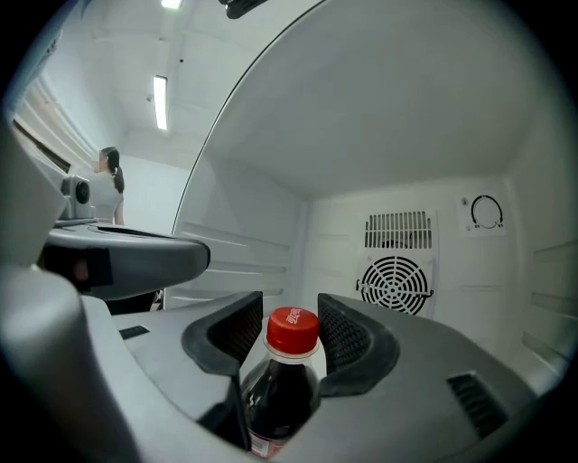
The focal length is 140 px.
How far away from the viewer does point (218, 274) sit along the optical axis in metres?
0.166

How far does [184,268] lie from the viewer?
0.071 meters

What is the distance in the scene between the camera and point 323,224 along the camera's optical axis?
0.243 m

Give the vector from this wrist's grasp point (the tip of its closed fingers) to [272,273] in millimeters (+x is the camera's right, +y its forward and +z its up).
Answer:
(-25, 121, -32)

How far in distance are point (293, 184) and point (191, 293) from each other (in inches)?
8.45

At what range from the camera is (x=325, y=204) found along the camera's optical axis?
0.247 m

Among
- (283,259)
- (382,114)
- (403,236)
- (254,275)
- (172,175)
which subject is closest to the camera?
(382,114)

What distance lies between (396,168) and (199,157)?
0.252m

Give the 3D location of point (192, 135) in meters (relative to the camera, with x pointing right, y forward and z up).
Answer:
(-2.484, 2.657, 2.276)

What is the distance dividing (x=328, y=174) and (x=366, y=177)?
5.2 centimetres

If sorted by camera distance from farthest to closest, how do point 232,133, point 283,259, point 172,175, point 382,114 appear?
point 172,175
point 283,259
point 232,133
point 382,114

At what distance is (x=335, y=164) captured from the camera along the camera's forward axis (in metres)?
0.154

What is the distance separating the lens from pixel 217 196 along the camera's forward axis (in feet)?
0.553

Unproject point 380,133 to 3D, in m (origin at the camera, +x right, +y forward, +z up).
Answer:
(0.081, 0.095, 0.082)

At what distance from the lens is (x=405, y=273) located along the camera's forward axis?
132 millimetres

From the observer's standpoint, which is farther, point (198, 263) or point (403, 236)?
point (403, 236)

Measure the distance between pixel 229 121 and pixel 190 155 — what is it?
164.62 inches

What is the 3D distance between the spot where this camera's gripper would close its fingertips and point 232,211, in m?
0.128

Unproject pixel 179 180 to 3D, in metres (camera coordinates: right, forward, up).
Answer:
(-2.784, 2.771, 1.108)

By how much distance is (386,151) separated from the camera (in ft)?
0.370

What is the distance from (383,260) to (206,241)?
0.233 m

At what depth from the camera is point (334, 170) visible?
6.53 inches

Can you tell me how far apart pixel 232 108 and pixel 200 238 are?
149 mm

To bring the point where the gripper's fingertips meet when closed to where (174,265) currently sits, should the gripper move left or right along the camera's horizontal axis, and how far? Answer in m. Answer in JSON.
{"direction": "left", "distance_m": 0.062}

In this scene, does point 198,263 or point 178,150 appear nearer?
point 198,263

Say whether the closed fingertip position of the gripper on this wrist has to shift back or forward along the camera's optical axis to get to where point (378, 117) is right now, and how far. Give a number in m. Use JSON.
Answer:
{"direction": "back", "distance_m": 0.025}
